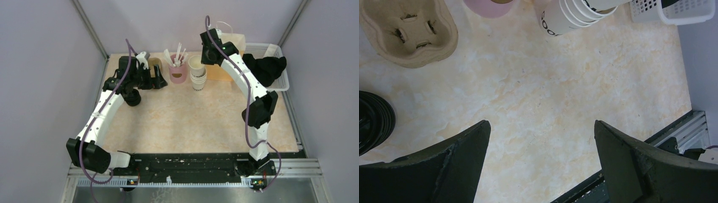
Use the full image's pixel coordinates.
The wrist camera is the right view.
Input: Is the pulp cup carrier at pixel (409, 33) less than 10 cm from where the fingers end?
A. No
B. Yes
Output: A
